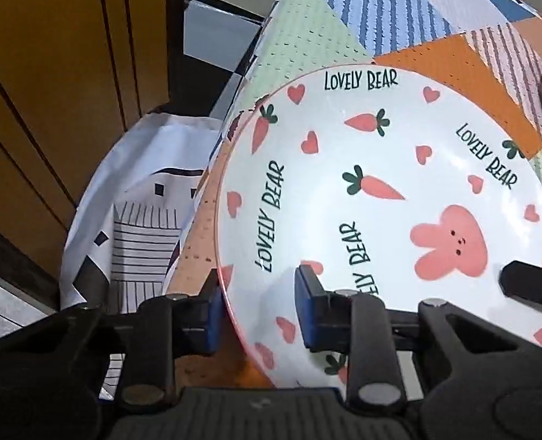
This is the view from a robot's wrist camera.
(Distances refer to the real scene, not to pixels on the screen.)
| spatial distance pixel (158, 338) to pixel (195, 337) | 2.3 centimeters |
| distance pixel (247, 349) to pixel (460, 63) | 28.3 centimeters |
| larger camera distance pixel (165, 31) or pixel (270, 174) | pixel (165, 31) |
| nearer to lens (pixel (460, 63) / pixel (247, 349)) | pixel (247, 349) |
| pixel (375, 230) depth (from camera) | 19.2 centimeters |
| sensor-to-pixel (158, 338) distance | 8.2 centimeters |
